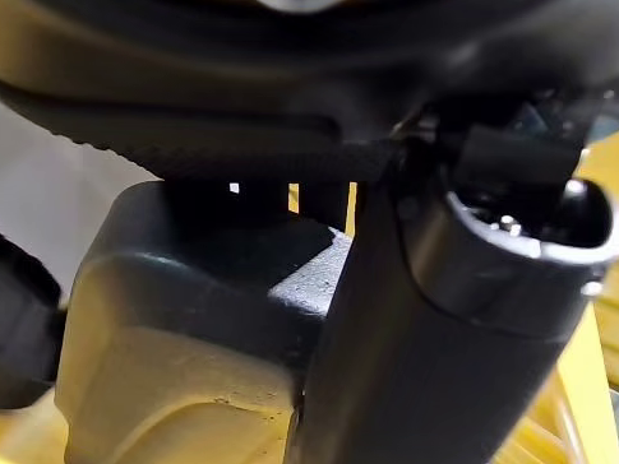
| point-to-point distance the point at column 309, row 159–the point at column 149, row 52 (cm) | 3 |
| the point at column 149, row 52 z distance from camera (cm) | 5 |
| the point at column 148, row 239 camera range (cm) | 11 |
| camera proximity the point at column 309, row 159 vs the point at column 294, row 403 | point at column 309, row 159 |
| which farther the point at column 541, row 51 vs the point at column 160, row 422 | point at column 160, row 422 |
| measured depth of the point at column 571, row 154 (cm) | 6 |
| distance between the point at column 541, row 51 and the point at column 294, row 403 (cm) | 10 |
